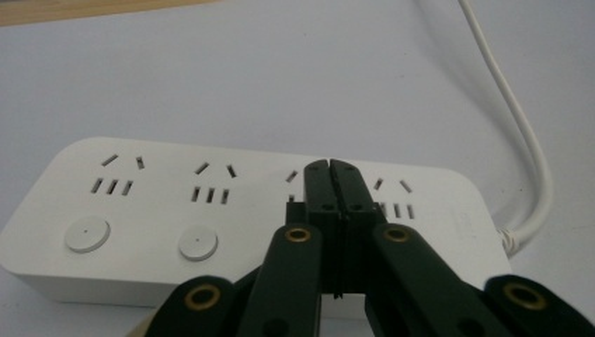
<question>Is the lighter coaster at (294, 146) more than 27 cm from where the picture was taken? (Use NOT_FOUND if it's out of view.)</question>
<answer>NOT_FOUND</answer>
<question>Nearer to camera: pixel (39, 87), or the power strip at (174, 204)? Tell me briefly. (Use NOT_FOUND if it's out of view.)</question>
<answer>The power strip at (174, 204) is closer to the camera.</answer>
